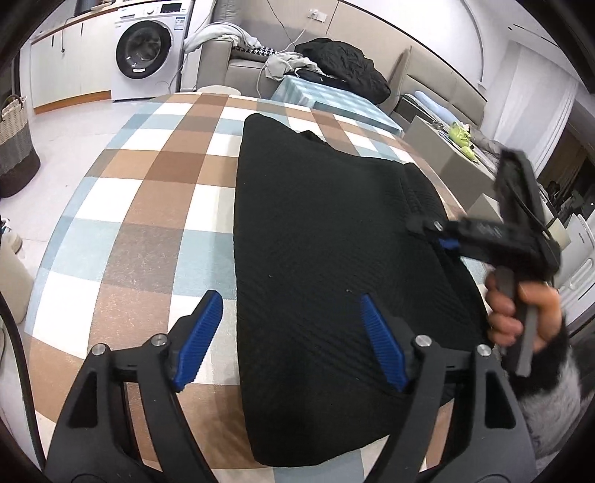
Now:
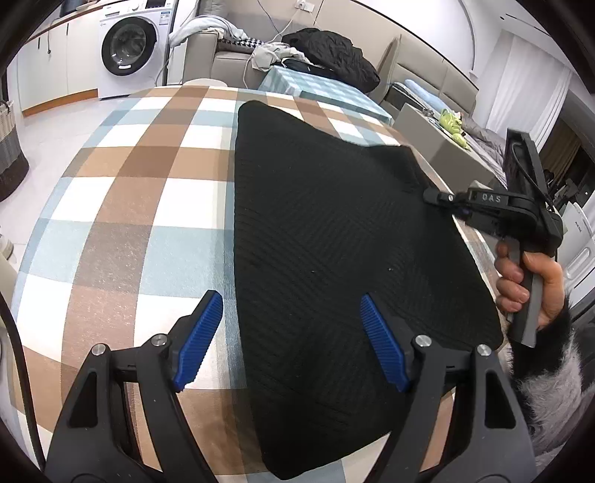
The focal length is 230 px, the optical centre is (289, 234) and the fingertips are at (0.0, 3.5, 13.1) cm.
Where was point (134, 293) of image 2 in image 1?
[167, 294]
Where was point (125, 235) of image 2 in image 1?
[156, 237]
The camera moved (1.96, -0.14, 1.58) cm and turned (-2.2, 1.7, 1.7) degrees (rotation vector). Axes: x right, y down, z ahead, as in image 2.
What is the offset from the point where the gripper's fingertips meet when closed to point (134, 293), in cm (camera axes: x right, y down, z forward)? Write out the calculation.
Match in image 1: (167, 294)
Lens distortion: too large to triangulate
Estimated depth ≈ 14.6 cm
Right of the camera ≈ -12.2 cm
Down from the camera ≈ 4.6 cm
Offset = (right, down, depth) - fingertips = (-12.2, 4.6, 14.6) - (0.0, 3.5, 13.1) = (-12.2, 1.1, 1.5) cm
Would closing now pinch that exact spot? no
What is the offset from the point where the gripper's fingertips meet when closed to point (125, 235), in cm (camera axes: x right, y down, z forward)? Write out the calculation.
Match in image 1: (156, 237)
Lens distortion: too large to triangulate
Estimated depth ≈ 17.4 cm
Right of the camera ≈ -15.2 cm
Down from the camera ≈ 0.1 cm
Offset = (right, down, depth) - fingertips = (-15.2, 0.1, 17.4) - (0.0, 3.5, 13.1) = (-15.2, -3.4, 4.3) cm
Would closing now pinch that exact spot? no
